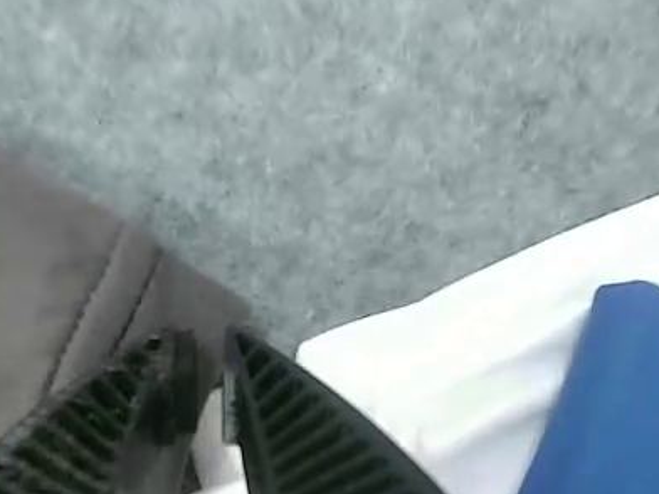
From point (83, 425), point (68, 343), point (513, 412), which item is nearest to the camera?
point (83, 425)

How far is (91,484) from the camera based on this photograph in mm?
90

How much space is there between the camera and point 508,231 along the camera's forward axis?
0.156 m

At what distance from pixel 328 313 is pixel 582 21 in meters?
0.073

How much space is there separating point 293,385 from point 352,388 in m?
0.036

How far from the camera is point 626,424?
14.0 cm

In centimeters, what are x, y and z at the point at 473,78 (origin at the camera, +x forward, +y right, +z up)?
(14.9, 2.7, 3.2)

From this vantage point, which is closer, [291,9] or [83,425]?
[83,425]

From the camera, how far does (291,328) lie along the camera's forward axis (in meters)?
0.149

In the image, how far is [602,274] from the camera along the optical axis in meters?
0.158

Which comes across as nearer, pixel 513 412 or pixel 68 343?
pixel 68 343

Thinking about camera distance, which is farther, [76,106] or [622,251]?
[622,251]

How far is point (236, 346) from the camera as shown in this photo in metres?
0.124

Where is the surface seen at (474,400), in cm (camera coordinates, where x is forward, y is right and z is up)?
(15.4, 2.8, -3.0)

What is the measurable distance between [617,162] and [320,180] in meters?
0.060

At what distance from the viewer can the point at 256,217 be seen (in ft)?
0.472

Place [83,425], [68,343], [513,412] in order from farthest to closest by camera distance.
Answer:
[513,412], [68,343], [83,425]

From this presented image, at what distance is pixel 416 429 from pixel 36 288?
7.7cm

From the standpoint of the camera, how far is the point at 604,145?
0.517ft

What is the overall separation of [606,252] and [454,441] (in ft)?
0.156

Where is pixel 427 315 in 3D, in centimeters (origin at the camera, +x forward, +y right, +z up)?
(15.1, 1.9, -1.3)

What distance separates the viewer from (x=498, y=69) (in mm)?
150

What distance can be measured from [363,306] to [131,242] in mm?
47
